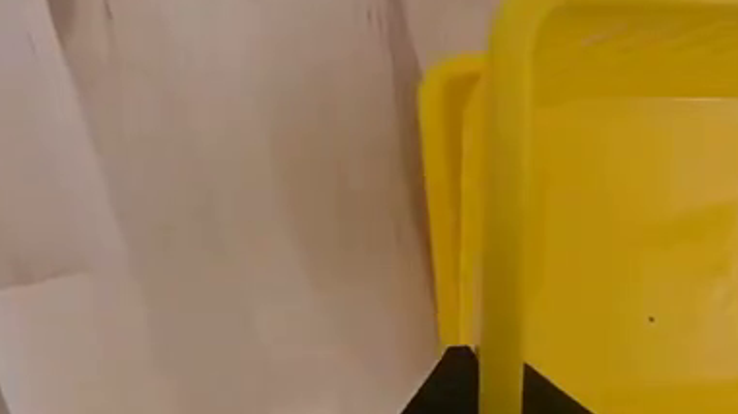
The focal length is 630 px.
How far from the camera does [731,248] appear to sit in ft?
0.574

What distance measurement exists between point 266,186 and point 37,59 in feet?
0.226

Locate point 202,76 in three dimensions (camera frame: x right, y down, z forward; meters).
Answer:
(-0.046, -0.036, 0.183)

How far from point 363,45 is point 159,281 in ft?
0.299

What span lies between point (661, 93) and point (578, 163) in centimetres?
2.9

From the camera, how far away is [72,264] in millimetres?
188

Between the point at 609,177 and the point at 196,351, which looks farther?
the point at 196,351

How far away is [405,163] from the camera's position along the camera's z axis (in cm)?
19.0

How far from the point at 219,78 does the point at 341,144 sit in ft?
0.126

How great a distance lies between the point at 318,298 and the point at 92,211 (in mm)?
69

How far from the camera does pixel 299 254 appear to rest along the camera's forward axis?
19.2 cm

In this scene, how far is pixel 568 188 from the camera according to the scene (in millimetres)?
171

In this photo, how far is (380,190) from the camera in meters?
0.191

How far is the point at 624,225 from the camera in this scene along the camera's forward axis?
0.566 ft

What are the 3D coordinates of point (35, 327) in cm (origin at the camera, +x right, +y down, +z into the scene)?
(-9.7, 3.6, 19.0)

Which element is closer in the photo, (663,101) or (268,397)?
(663,101)

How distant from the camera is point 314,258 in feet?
0.631

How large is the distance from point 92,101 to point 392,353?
11.3 centimetres

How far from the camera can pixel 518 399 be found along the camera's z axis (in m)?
0.073

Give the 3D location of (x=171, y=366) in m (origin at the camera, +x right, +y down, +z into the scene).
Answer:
(-0.060, 0.049, 0.194)
